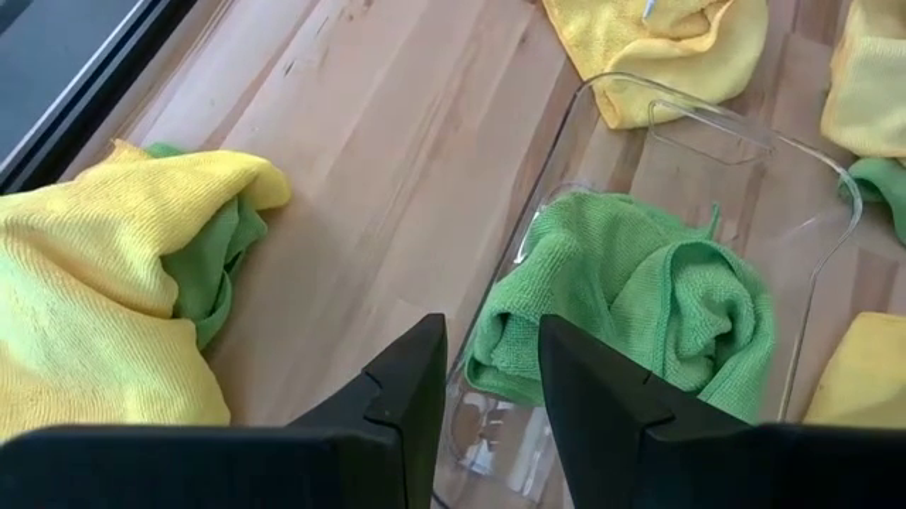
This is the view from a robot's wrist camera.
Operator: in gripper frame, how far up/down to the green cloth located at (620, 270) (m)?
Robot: down: 0.046 m
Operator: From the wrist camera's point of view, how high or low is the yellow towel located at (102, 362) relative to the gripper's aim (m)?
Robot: down: 0.081 m
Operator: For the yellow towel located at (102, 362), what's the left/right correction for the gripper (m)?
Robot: left: 0.201 m
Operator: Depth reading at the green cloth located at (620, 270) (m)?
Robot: about 0.276 m
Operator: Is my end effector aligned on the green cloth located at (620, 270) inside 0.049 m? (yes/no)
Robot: no
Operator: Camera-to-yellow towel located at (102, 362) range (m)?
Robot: about 0.244 m
